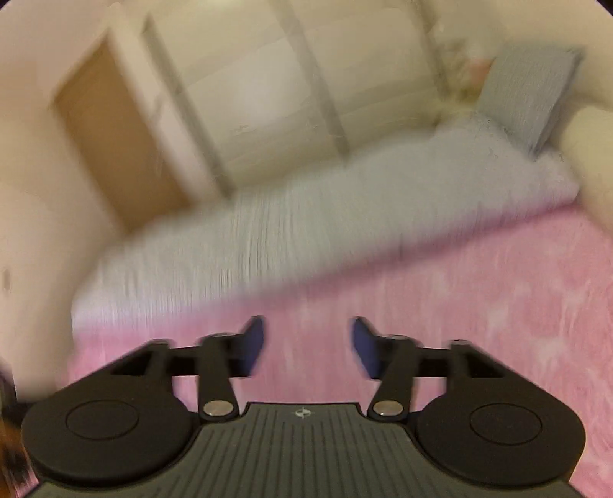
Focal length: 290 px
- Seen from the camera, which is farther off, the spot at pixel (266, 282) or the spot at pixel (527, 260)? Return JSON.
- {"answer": "spot at pixel (266, 282)"}
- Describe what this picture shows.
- A black two-fingered gripper is in front of a bed with pink and pale ribbed bedding, with a cushion, pale panelled cabinets and a brown door beyond it.
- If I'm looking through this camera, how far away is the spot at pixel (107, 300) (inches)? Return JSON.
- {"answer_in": 36.8}
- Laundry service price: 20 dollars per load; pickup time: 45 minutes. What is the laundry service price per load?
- The laundry service costs 20 dollars per load.
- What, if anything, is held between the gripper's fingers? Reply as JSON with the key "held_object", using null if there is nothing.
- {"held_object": null}
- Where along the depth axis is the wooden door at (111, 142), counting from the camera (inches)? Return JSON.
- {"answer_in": 69.0}
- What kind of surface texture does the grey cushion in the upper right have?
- The grey cushion has a ribbed, striped-looking texture.
